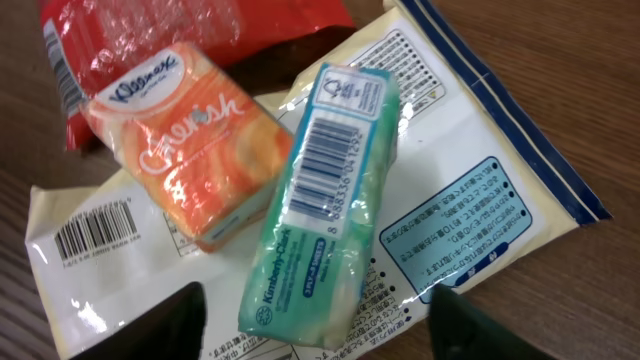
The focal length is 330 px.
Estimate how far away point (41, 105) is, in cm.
18.5
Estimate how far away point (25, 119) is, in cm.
18.4
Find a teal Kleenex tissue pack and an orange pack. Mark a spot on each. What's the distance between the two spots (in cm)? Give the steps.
Teal Kleenex tissue pack: at (303, 290), depth ≈ 7.7 cm
Orange pack: at (198, 143), depth ≈ 11.6 cm
Difference in the image plane ≈ 5.5 cm
Depth difference = 11.6 - 7.7 = 3.9 cm
Straight-line distance = √(difference in the image plane² + depth difference²) = √(5.5² + 3.9²) = 6.7 cm
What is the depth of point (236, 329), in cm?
11.5
